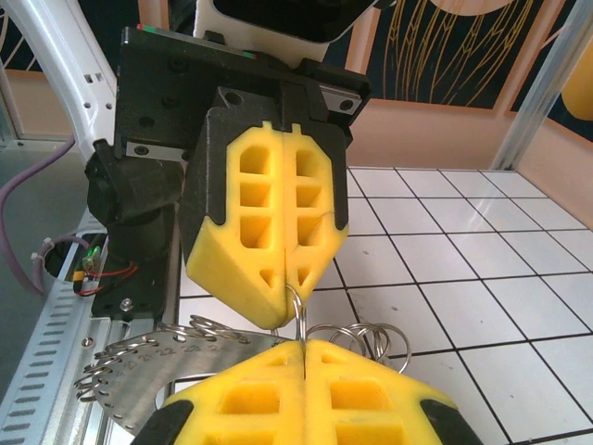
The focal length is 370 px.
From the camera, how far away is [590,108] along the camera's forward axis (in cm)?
69.0

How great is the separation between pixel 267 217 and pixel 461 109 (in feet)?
2.570

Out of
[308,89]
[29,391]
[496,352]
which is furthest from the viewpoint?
[496,352]

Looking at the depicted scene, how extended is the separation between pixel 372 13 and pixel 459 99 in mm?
266

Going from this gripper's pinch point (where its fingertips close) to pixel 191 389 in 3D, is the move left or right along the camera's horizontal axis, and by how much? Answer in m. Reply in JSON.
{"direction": "left", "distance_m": 0.022}

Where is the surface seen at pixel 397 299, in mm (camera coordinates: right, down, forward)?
(126, 91, 454)

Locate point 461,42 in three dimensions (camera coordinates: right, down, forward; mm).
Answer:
(311, -346, 681)

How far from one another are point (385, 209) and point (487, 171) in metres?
0.336

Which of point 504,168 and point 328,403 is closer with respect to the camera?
point 328,403

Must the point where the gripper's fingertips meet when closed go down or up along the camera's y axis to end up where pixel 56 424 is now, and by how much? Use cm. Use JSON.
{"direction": "down", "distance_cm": 12.5}

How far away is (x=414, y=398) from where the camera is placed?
0.207ft

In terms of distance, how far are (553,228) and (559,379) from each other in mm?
337

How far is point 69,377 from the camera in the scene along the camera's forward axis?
1.059 feet

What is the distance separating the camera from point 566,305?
1.602 feet

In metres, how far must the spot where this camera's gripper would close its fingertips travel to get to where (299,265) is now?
0.033

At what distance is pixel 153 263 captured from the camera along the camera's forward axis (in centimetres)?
43.0

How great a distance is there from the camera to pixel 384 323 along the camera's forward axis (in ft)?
1.382

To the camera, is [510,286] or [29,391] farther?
[510,286]

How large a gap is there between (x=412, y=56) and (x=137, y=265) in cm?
59.9

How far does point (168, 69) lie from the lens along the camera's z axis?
4.66 inches

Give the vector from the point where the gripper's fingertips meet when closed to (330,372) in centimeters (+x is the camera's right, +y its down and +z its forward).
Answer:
(0.5, -0.5, -2.0)

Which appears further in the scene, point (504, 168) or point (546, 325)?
point (504, 168)

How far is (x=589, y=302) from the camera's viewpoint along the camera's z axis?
0.497m

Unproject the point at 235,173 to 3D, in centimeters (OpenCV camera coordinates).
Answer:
(-1.9, -1.6, 11.3)

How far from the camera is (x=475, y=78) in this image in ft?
2.399

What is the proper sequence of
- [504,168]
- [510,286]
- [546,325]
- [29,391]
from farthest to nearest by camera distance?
1. [504,168]
2. [510,286]
3. [546,325]
4. [29,391]

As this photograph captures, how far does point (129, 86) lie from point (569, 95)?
2.893 feet
